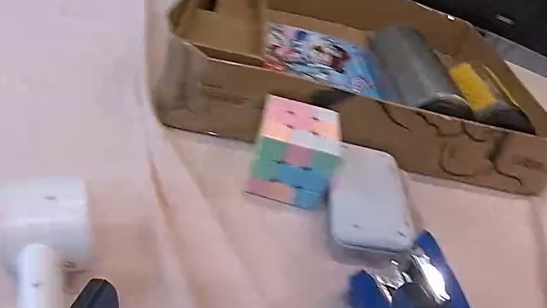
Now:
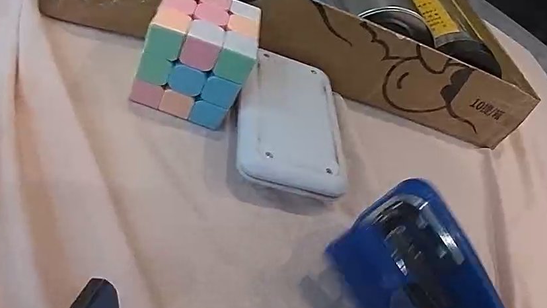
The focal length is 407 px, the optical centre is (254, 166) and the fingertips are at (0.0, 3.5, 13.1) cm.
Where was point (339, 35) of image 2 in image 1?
[399, 124]
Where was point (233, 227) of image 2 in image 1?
[337, 285]
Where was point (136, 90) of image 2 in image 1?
[251, 184]
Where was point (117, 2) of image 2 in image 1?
[224, 113]
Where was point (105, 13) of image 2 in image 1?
[215, 122]
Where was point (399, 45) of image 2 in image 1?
[447, 125]
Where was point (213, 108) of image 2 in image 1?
[310, 194]
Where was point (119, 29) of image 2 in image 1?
[228, 134]
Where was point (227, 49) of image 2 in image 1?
[318, 150]
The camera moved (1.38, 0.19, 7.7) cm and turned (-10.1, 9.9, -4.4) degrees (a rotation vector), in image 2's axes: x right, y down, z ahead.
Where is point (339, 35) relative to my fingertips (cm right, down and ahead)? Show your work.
Match in image 1: (399, 124)
Lens distortion: too large to triangulate
Depth by eye ~ 27.0 cm
Right of the camera ~ 6.0 cm
Down from the camera ~ -9.2 cm
Offset = (right, down, depth) - fingertips = (6.0, -9.2, 27.0) - (0.0, 3.5, 13.1) = (6.0, -12.7, 13.9) cm
Would the fingertips close on that exact spot? no
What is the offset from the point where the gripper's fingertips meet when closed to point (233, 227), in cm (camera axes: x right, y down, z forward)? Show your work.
Match in image 1: (337, 285)
Lens distortion: too large to triangulate
Depth by eye ~ 21.1 cm
Right of the camera = (x - centre x) * depth / focal length = (233 - 254) * 21.1 / 407 = -1.1 cm
Down from the camera = (y - centre y) * depth / focal length = (227 - 166) * 21.1 / 407 = 3.2 cm
Offset = (right, down, depth) - fingertips = (-1.1, 3.2, 21.1) - (0.0, 3.5, 13.1) = (-1.1, -0.3, 8.0) cm
Would the fingertips close on that exact spot? no
